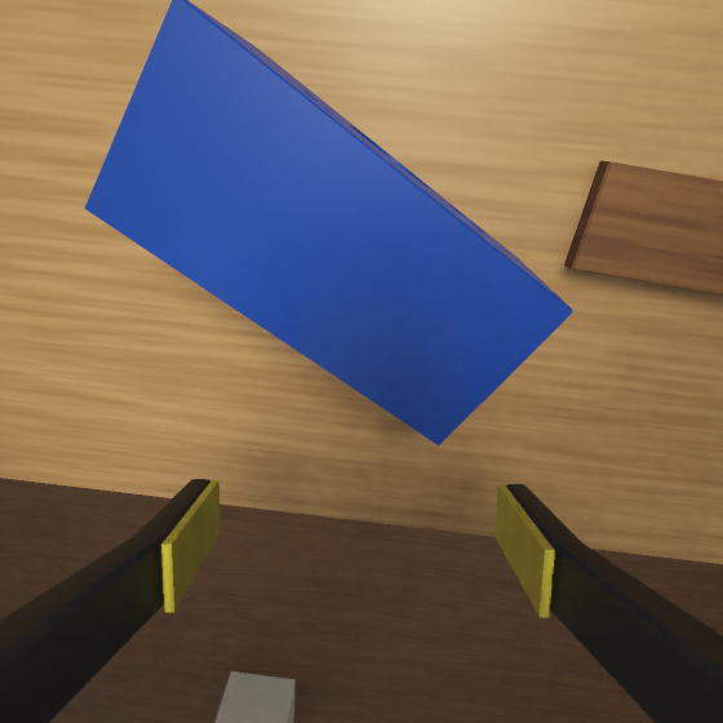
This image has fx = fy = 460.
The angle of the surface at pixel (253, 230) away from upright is 90 deg.
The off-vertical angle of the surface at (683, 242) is 90 deg.
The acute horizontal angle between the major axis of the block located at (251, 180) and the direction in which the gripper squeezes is 35 deg.
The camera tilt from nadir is 25 deg.
